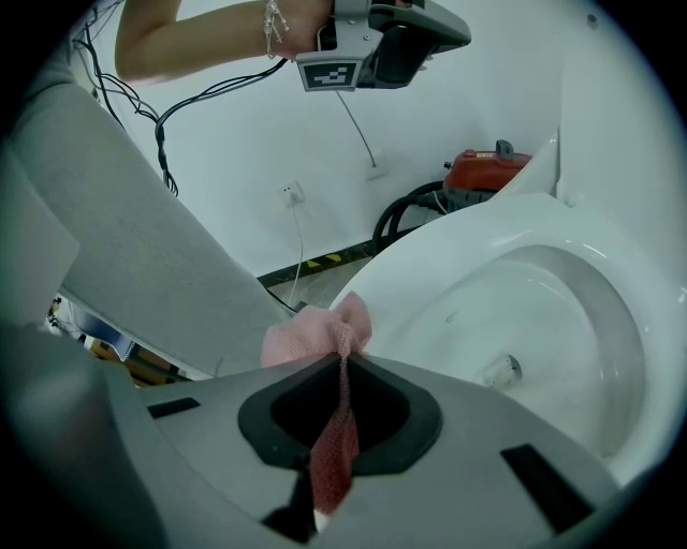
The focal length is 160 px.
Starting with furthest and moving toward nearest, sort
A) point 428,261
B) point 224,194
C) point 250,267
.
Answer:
point 250,267
point 224,194
point 428,261

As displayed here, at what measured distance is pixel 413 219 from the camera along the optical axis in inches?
25.71

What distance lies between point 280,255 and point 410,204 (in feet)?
2.087

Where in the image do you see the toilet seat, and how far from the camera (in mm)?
(451, 241), 146 mm

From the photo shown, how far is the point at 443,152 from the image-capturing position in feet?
1.665

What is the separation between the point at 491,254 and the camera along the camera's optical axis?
128 millimetres

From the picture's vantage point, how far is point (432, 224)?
0.557 ft

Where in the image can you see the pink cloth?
(305, 335)

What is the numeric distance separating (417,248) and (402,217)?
56.5 cm

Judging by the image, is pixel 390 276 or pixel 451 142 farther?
pixel 451 142

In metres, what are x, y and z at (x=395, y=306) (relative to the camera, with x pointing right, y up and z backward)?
(0.041, -0.027, -0.128)

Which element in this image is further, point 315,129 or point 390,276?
point 315,129

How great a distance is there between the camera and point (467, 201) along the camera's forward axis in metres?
0.352

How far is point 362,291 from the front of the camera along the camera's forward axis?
0.471ft

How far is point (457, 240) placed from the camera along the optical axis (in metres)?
0.144

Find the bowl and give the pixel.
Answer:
(558, 310)

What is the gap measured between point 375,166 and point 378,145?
0.081 m

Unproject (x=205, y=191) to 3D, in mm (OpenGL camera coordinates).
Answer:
(-614, 364, -538)

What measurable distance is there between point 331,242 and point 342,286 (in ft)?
0.710

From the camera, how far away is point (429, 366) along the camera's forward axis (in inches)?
7.92
